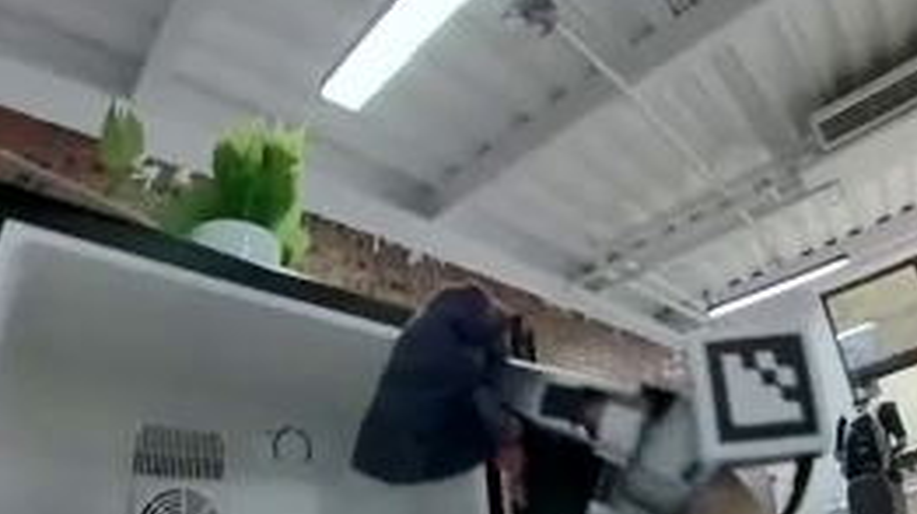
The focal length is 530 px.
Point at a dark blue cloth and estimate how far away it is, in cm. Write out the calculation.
Position in the image: (439, 421)
Edge pixels: (420, 313), (440, 480)
Apparent span = sqrt((440 - 420)^2 + (480 - 313)^2) = 168 px
True span: about 9.9 cm
Depth = focal length * true span / apparent span = 530 * 9.9 / 168 = 31.2 cm
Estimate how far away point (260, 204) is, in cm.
50.5
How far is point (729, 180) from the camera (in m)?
3.131
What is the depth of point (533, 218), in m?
3.488
